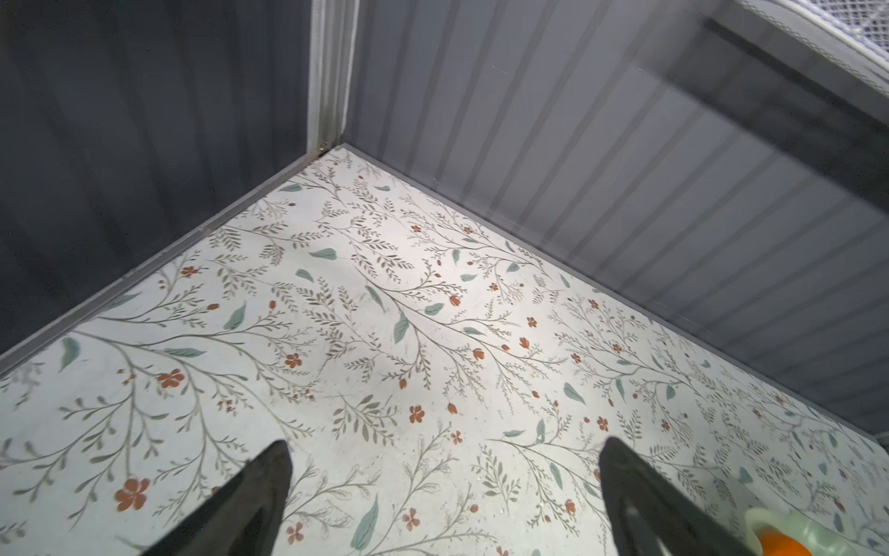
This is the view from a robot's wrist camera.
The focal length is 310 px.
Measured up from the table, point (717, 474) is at 0.0 centimetres.
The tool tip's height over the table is 20.8 centimetres.
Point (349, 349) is 0.0 centimetres above the table.
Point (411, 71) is 13.6 centimetres above the table.
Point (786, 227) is 20.1 centimetres above the table.
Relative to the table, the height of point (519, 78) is 19.6 centimetres.
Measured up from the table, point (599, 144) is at 17.5 centimetres.
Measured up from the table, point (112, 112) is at 10.5 centimetres.
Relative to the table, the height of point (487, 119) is 13.0 centimetres.
